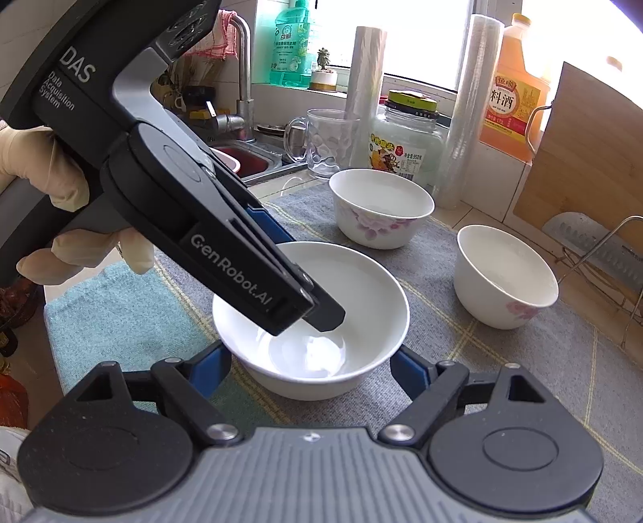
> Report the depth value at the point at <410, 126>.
approx. 0.360 meters
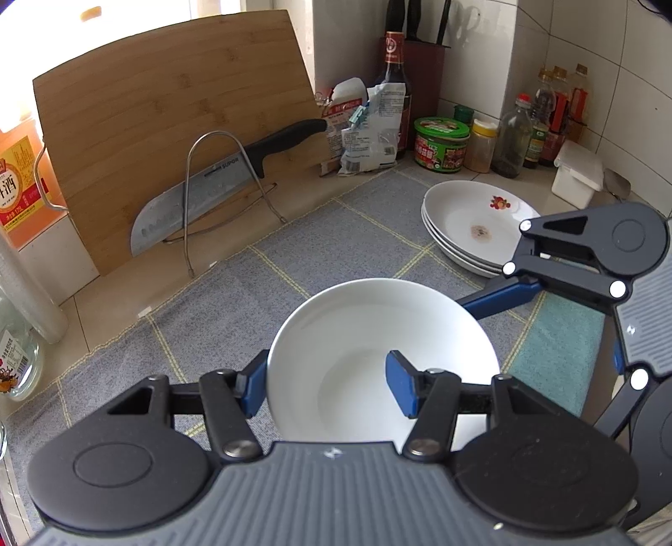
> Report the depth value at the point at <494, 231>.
approx. 0.381 meters
